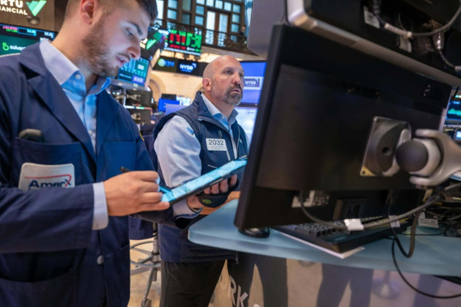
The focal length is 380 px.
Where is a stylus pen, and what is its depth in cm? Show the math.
Location: (127, 170)
Opposite edges: (120, 167), (168, 191)
Span in pixels = sqrt((168 - 120)**2 + (191 - 167)**2) = 54 px
Actual span ~ 12.2 cm
Distance = focal length * actual span / span in pixels = 380 * 12.2 / 54 = 85.9 cm
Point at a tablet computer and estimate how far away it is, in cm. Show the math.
Location: (204, 181)
Opposite edges: (161, 200), (246, 160)
Span in pixels = sqrt((246 - 161)**2 + (200 - 160)**2) = 94 px
Actual span ~ 22.9 cm
Distance = focal length * actual span / span in pixels = 380 * 22.9 / 94 = 92.6 cm
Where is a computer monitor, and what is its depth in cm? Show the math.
Location: (329, 132)
Opposite edges: (249, 228), (382, 60)
Span in pixels = sqrt((382 - 249)**2 + (228 - 60)**2) = 214 px
Actual span ~ 38.2 cm
Distance = focal length * actual span / span in pixels = 380 * 38.2 / 214 = 67.8 cm
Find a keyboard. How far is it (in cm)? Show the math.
Location: (343, 235)
Opposite edges: (272, 227), (409, 224)
Span in pixels = sqrt((409 - 272)**2 + (227 - 224)**2) = 137 px
Actual span ~ 28.6 cm
Distance = focal length * actual span / span in pixels = 380 * 28.6 / 137 = 79.3 cm
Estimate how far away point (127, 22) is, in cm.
99.0
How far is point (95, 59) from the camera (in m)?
0.99
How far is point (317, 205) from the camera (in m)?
0.73
